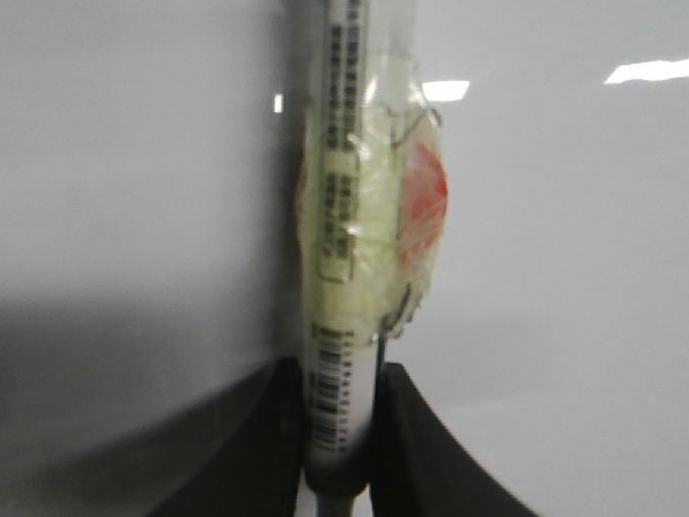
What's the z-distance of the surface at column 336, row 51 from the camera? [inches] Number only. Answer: 3.2
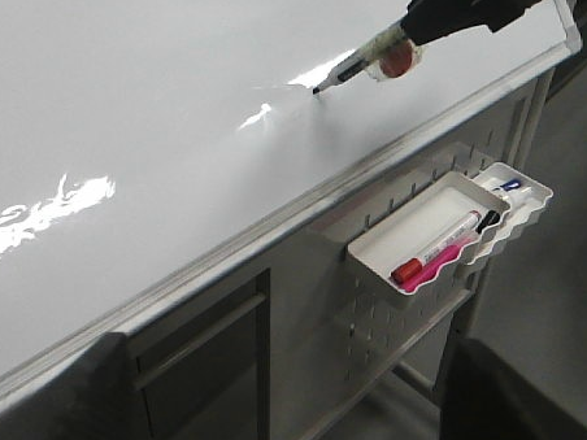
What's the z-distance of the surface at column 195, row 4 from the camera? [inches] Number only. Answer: 17.3
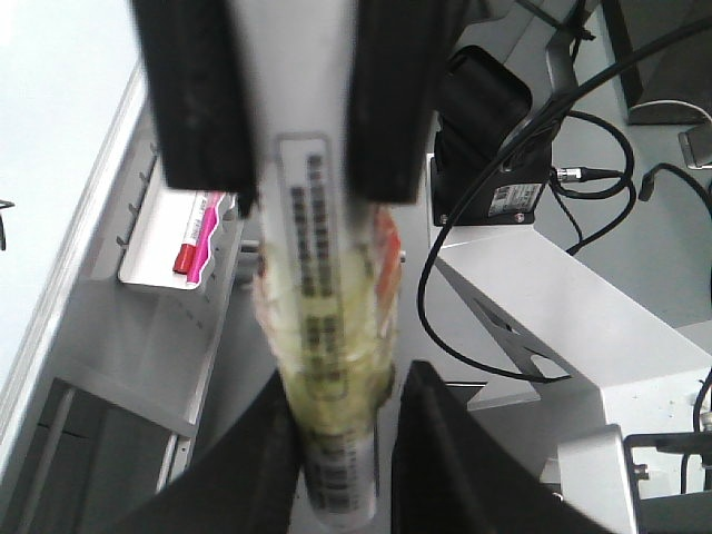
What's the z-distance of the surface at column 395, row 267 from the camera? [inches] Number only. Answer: 3.2
